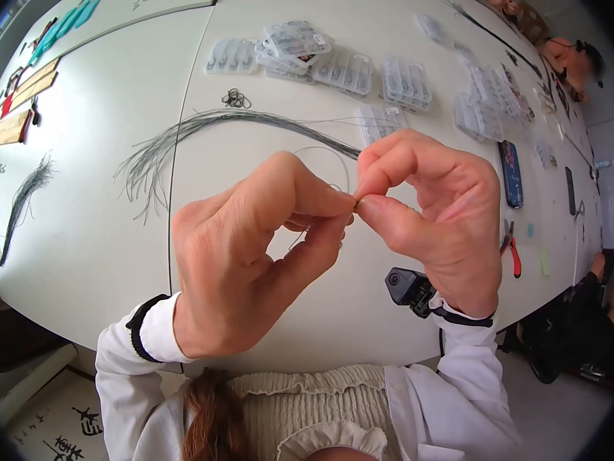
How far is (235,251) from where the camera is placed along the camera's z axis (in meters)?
0.071

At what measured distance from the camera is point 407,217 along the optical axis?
0.090m

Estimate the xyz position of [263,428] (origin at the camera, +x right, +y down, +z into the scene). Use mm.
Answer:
(-35, 168, 146)

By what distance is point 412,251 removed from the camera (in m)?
0.092

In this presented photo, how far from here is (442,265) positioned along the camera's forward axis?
93mm

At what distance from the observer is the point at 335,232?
0.328 feet

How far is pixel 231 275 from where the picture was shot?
74 mm

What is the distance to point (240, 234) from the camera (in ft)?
0.233

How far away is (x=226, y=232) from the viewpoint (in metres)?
0.071

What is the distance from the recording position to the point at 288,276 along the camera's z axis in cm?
9.9
